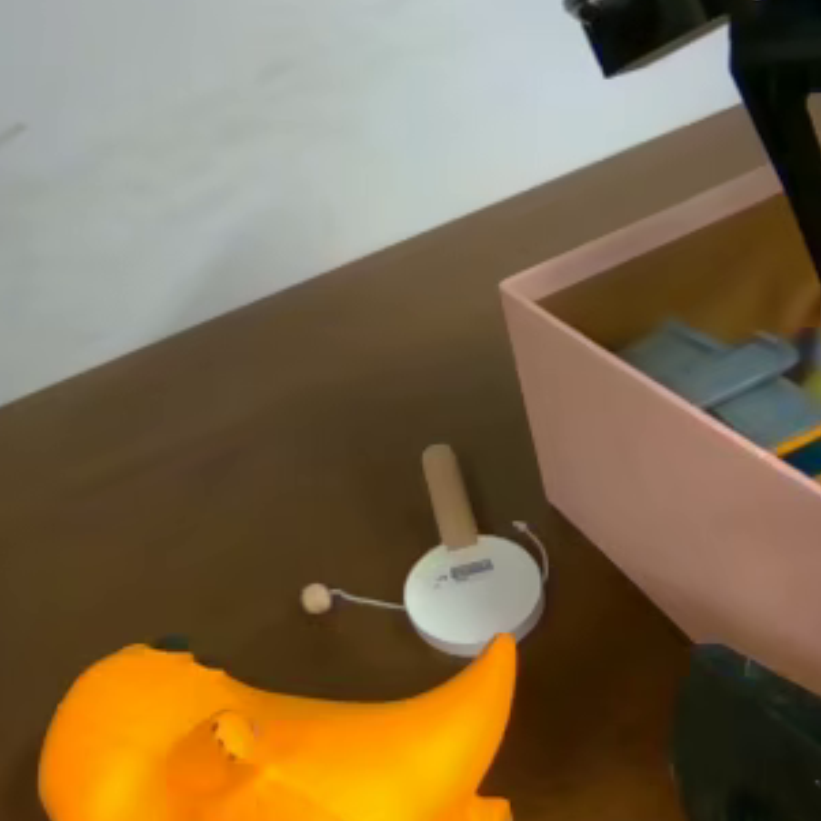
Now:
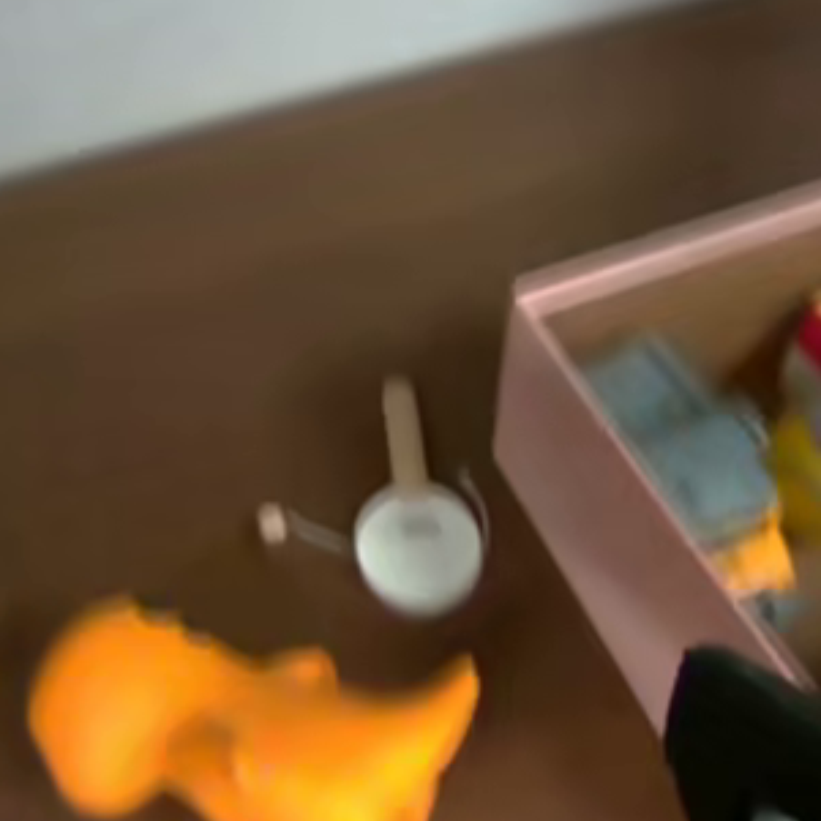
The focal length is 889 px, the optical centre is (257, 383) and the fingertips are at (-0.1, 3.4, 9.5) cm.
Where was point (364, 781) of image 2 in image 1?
[393, 769]
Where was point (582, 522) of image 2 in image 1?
[637, 488]
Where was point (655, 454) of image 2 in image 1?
[692, 395]
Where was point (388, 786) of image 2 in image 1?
[423, 773]
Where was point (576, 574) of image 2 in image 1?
[644, 572]
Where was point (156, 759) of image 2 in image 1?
[163, 784]
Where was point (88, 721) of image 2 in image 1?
[92, 761]
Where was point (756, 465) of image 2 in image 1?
[799, 385]
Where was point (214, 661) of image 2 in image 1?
[221, 683]
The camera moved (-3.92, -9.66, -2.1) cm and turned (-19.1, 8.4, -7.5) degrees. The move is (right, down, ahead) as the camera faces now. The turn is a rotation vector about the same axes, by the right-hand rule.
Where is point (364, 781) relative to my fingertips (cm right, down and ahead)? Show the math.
In image 1: (393, 769)
Lens distortion: small
Without the rotation = (393, 769) rotated by (19.1, -8.4, 7.5) degrees = (227, 454)
Disparity in y = 454 - 781 = -327 px
Pixels from centre = 454 - 383 = 71 px
Depth = (focal length * move down - pixels from centre * move ahead) / disparity = (889 * (-9.66) - 71 * (-2.1)) / (-327) = (-8587.74 - (-149.1)) / (-327) = -8438.64 / (-327) = 25.8 cm
Right of the camera = (x - centre x) * depth / focal length = (364 - 257) * 25.8 / 889 = 3.1 cm
Down from the camera = (y - centre y) * depth / focal length = (781 - 383) * 25.8 / 889 = 11.6 cm
Offset = (right, down, depth) - fingertips = (3.1, 11.6, 25.8) - (-0.1, 3.4, 9.5) = (3.2, 8.2, 16.3) cm
Between the fingers? no
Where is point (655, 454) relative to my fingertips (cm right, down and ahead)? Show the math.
In image 1: (692, 395)
Lens distortion: small
Without the rotation = (692, 395) rotated by (19.1, -8.4, 7.5) degrees = (568, 146)
Disparity in y = 146 - 454 = -308 px
Pixels from centre = 146 - 383 = -237 px
Depth = (focal length * move down - pixels from centre * move ahead) / disparity = (889 * (-9.66) - (-237) * (-2.1)) / (-308) = (-8587.74 - 497.7) / (-308) = -9085.44 / (-308) = 29.5 cm
Right of the camera = (x - centre x) * depth / focal length = (655 - 257) * 29.5 / 889 = 13.2 cm
Down from the camera = (y - centre y) * depth / focal length = (454 - 383) * 29.5 / 889 = 2.4 cm
Offset = (right, down, depth) - fingertips = (13.2, 2.4, 29.5) - (-0.1, 3.4, 9.5) = (13.3, -1.0, 20.0) cm
Between the fingers? no
